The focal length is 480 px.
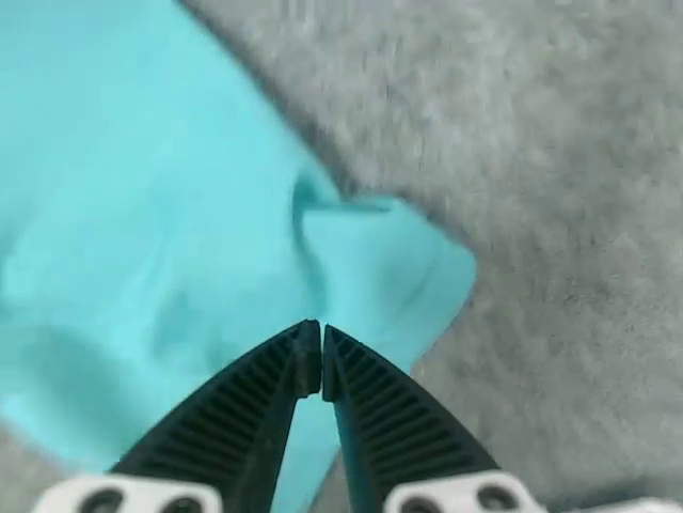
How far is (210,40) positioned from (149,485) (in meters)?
0.140

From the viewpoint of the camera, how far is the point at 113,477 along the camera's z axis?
7.2 cm

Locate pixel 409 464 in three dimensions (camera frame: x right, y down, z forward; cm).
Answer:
(1.0, 3.5, 8.3)

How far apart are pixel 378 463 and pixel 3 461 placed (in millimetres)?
175

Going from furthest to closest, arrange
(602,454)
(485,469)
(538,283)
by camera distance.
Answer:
1. (602,454)
2. (538,283)
3. (485,469)

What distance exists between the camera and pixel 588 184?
0.636ft

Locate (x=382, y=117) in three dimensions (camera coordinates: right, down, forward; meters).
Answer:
(0.011, -0.051, 0.175)

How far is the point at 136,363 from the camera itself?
0.182 metres

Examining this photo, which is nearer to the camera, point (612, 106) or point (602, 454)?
point (612, 106)

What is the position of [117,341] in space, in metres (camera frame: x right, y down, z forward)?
(-0.087, 0.031, 0.179)

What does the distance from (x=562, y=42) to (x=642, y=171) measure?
0.062 meters

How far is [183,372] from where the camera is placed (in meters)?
0.186

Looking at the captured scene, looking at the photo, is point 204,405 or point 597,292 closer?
point 204,405

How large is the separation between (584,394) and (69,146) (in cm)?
22.8

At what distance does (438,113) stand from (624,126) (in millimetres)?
77

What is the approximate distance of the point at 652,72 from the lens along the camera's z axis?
188 millimetres

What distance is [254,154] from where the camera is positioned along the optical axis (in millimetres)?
171

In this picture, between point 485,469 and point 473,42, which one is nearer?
point 485,469

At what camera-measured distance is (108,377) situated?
182 mm

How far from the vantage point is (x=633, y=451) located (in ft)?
0.752

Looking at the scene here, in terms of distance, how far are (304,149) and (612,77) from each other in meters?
0.122

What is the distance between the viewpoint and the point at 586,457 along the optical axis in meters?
0.225

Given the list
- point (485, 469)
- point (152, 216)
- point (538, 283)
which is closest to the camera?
point (485, 469)
